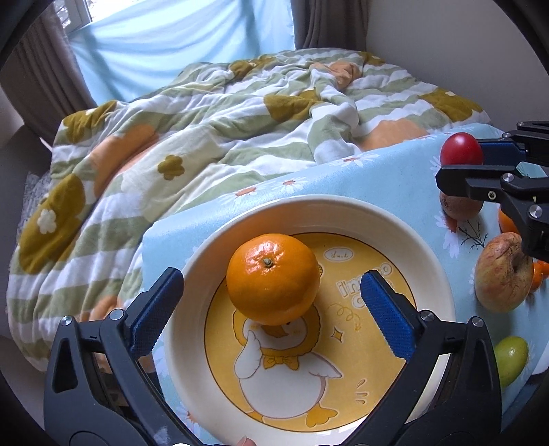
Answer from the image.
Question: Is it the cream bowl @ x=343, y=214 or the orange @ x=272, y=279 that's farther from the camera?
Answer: It would be the cream bowl.

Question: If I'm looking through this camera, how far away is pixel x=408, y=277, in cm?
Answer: It's 13.4 cm away.

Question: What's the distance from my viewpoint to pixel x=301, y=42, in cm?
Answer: It's about 101.9 cm away.

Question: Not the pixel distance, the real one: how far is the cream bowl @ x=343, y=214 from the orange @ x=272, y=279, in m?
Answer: 0.077 m or so.

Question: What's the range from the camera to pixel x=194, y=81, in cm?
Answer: Roughly 75.9 cm.

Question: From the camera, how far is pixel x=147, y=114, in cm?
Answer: Approximately 51.1 cm.

